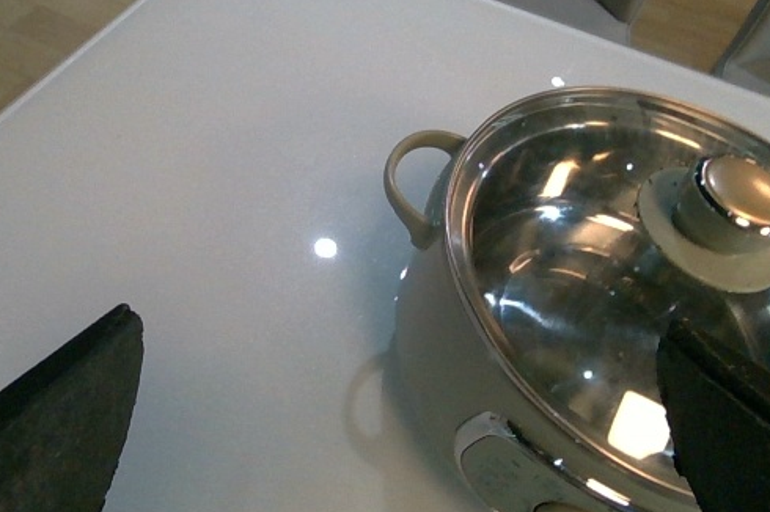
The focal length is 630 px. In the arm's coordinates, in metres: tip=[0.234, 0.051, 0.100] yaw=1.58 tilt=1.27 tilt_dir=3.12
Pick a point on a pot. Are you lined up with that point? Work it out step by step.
Pot: pixel (500, 379)
Spot straight below the gripper: below the picture
Gap right in the picture ≈ 0.079 m
Gap up in the picture ≈ 0.070 m
Picture right, in the arm's axes = (cos(yaw), sin(yaw)) = (cos(1.58), sin(1.58)) = (-0.009, 1.000)
Picture up, in the arm's axes = (-sin(yaw), cos(yaw)) = (-1.000, -0.009)
Move = gap right · picture right + gap up · picture up = 0.079 · (-0.009, 1.000) + 0.070 · (-1.000, -0.009) = (-0.071, 0.078) m
Target = tip + move = (0.234, 0.051) + (-0.071, 0.078) = (0.163, 0.129) m
Distance to move = √((-0.071)² + 0.078²) = 0.105 m
Lined up (within 0.02 m)? 0.105 ≥ 0.02, so no
